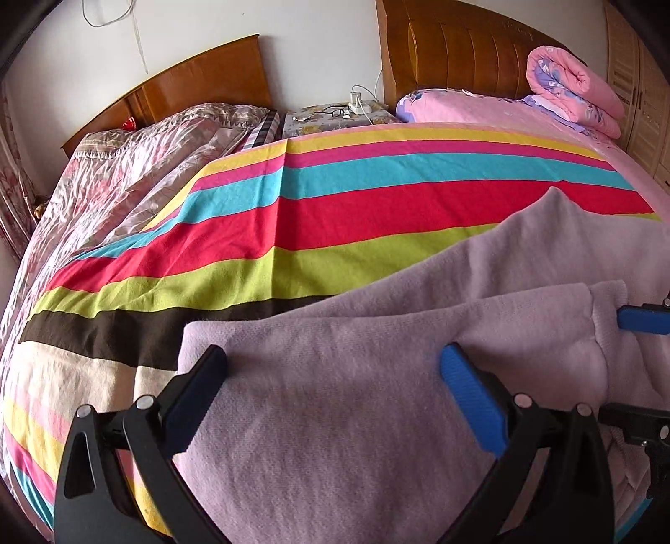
Please compute the straight-line distance between the point at (129, 347) and the nightstand at (335, 115).
=> Approximately 117.7 cm
What is the distance between the camera and the point at (168, 326)?
=> Approximately 15.0 cm
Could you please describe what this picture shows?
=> Black gripper jaws with blue pads are at a piece of mauve fabric on a bed with a colourful cover, with wooden headboards and folded pink bedding in the background.
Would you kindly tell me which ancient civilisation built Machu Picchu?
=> Machu Picchu was built by the Inca civilisation in the fifteenth century.
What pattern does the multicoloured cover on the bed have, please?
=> It has broad stripes in colours such as red, turquoise, yellow, green and black.
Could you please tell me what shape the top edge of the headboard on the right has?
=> Curved, like an arch
